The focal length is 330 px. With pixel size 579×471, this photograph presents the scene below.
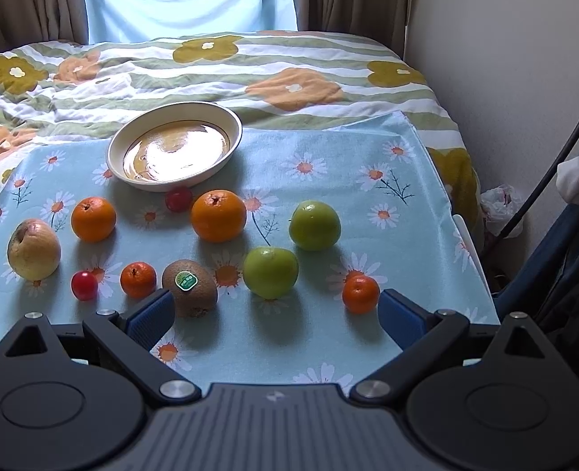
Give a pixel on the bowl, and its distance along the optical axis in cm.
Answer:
[175,145], 47.0 cm

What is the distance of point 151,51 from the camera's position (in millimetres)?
1100

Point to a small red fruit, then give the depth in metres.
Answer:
(178, 198), 0.386 metres

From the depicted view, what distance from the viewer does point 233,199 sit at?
35.4cm

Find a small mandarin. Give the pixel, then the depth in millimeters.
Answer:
(361, 293), 306 millimeters

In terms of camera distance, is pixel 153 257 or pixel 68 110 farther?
pixel 68 110

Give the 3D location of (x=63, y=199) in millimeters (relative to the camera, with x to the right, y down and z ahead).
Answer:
(-332, -48, 406)

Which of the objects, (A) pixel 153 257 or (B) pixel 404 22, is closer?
(A) pixel 153 257

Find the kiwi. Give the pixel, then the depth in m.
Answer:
[189,288], 0.296 m

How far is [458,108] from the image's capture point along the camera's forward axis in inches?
40.75

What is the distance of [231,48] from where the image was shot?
110.2cm

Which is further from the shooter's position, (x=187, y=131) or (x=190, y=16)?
(x=190, y=16)

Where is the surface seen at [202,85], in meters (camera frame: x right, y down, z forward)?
(-0.276, -0.475, 0.961)

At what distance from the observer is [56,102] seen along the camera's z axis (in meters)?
0.93

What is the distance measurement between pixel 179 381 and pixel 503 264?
104.9 centimetres

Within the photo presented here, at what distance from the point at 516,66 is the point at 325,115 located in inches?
23.26

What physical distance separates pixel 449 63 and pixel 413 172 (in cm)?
90.8

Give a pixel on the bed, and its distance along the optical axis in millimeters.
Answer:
(224, 69), 1024 millimeters

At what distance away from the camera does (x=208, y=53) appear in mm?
1088

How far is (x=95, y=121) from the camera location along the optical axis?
85.9 cm

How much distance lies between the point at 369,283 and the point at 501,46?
916mm

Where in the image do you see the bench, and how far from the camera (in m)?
(358,153), 0.477 m

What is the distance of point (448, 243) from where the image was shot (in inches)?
14.21
